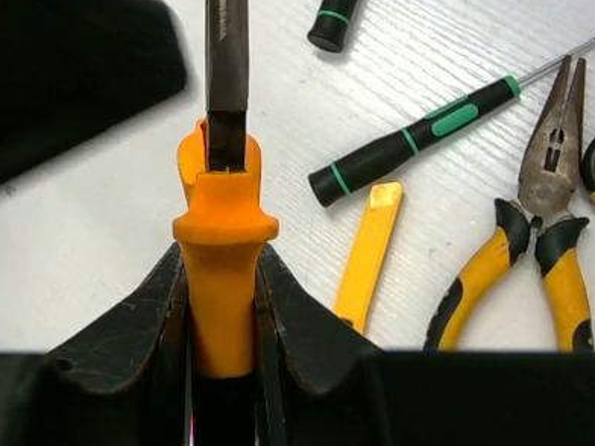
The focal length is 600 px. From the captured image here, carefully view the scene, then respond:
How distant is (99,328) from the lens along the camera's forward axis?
8.9cm

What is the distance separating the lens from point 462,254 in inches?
10.49

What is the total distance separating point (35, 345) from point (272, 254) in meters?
0.247

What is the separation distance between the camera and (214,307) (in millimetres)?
103

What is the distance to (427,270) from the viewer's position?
27.0cm

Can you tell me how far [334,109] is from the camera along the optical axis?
11.45 inches

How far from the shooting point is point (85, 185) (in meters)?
0.329

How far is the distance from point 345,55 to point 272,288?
0.683 feet

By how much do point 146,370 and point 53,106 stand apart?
0.032m

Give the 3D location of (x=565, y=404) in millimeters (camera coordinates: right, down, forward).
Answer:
(14, 10, 35)

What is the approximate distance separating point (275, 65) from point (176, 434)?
0.236 m

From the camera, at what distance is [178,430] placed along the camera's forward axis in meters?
0.096

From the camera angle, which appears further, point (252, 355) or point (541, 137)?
point (541, 137)

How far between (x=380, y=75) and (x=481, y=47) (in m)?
0.046

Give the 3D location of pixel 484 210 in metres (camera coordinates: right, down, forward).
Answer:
(0.079, -0.006, 0.266)

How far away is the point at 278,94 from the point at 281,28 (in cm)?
3.6

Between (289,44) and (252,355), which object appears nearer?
(252,355)

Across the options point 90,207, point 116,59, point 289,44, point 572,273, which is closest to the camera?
point 116,59

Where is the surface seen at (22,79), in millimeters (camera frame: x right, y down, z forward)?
(-28, -15, 57)

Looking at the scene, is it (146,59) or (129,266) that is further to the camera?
(129,266)

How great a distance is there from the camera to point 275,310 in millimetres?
98

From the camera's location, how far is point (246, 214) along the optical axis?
0.327 feet

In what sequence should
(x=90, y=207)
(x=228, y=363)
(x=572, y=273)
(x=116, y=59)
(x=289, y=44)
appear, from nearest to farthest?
1. (x=116, y=59)
2. (x=228, y=363)
3. (x=572, y=273)
4. (x=289, y=44)
5. (x=90, y=207)
